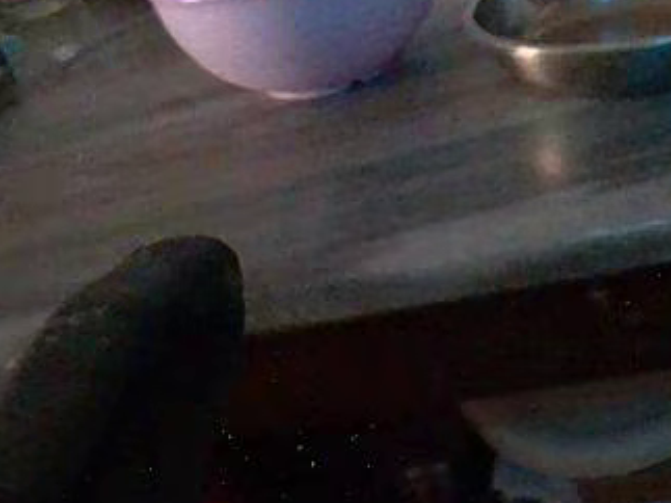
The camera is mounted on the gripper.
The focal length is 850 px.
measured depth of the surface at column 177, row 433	8.1 cm
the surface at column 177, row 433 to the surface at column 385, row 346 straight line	21.1 cm
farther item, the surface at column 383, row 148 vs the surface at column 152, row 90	The surface at column 152, row 90
